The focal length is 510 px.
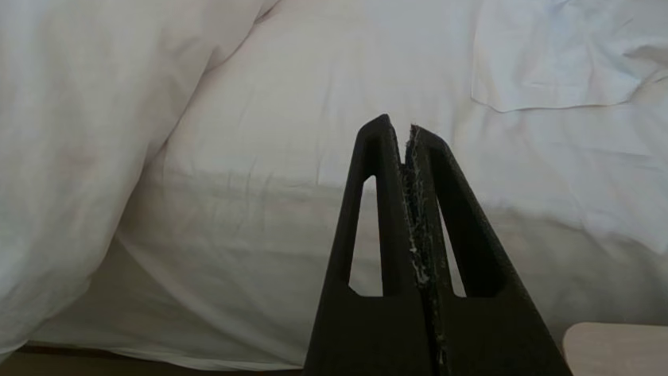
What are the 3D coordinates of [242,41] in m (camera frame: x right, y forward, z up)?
(-0.074, 0.419, 0.120)

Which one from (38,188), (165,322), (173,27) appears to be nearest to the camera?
(38,188)

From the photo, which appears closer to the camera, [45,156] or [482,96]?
[45,156]

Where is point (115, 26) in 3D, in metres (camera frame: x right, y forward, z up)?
(-0.145, 0.344, 0.108)

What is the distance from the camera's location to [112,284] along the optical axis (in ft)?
1.403

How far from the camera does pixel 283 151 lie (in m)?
0.365

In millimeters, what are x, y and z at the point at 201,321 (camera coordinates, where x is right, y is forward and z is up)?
(-112, 448, -114)

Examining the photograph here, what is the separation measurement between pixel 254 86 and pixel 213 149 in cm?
5.9

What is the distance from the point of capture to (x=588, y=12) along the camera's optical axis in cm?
37.1

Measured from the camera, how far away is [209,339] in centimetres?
46.8

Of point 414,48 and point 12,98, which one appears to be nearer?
point 12,98

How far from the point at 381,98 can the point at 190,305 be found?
0.228 m

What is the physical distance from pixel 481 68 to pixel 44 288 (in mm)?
330

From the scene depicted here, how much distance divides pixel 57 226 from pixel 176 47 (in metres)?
0.141

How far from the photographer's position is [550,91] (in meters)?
0.363

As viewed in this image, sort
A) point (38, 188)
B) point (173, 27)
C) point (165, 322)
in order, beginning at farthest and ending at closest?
point (165, 322), point (173, 27), point (38, 188)

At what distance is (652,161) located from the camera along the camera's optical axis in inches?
13.27

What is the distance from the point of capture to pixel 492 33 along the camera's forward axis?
41.2cm

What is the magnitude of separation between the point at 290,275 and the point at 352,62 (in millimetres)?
172

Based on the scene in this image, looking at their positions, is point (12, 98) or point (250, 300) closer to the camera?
point (12, 98)

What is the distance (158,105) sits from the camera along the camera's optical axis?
352 mm

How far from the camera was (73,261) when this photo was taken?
0.319 metres
